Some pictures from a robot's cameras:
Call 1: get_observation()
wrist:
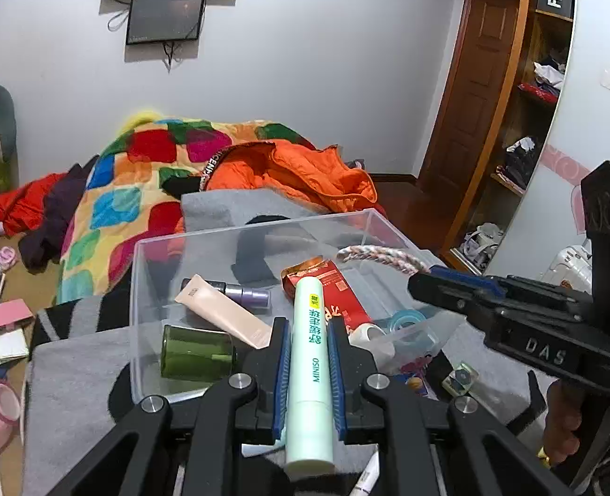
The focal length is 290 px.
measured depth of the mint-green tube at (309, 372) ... 9.5 cm.
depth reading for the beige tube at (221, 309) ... 24.5 cm.
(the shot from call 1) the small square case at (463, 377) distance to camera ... 22.4 cm.
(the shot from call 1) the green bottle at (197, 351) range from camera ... 18.4 cm.
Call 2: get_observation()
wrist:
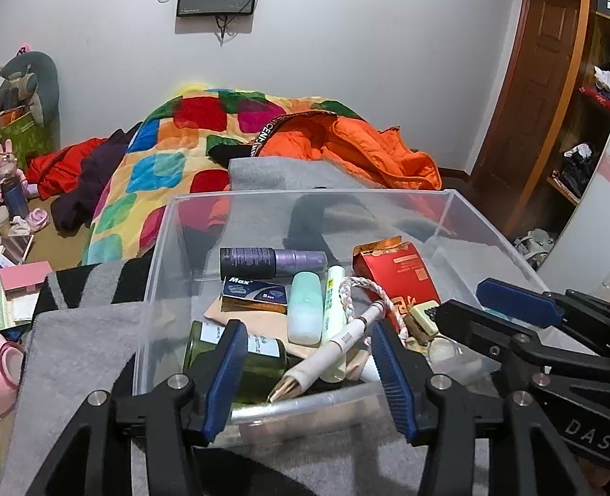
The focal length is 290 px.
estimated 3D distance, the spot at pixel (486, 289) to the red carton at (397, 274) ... 8.3 cm.
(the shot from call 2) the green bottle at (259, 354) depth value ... 14.0 cm.
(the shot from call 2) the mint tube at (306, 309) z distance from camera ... 19.6 cm.
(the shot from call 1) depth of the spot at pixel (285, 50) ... 144.9 cm.
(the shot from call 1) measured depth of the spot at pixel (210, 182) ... 55.9 cm.
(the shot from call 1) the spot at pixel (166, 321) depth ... 25.6 cm.
